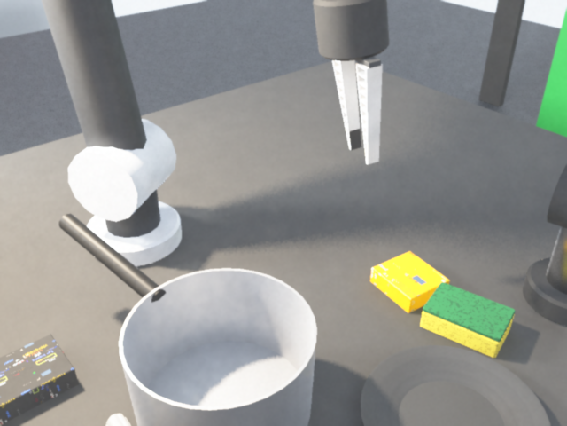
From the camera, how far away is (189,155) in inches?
46.22

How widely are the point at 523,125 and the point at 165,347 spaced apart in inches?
37.82

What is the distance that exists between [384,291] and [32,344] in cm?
46.0

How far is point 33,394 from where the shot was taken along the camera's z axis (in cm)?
65.3

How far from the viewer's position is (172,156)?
0.88 metres

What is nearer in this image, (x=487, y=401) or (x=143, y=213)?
(x=487, y=401)

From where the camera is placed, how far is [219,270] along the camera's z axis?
686 millimetres

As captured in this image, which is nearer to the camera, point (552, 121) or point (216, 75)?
point (552, 121)

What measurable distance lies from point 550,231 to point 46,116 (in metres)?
2.94

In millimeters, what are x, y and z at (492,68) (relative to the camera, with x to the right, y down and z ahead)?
(1175, -811, 3324)

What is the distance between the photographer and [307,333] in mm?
643

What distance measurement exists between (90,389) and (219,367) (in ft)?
0.49

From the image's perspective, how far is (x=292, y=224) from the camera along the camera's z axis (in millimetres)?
970

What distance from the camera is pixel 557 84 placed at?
2144 mm

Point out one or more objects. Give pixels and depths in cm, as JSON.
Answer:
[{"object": "sponge", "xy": [467, 319], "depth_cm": 73.6}]

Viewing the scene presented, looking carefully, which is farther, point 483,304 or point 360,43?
point 483,304

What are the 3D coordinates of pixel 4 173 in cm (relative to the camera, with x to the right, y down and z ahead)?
(-52.5, -7.4, 111.2)

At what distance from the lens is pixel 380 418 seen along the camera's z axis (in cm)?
63.7
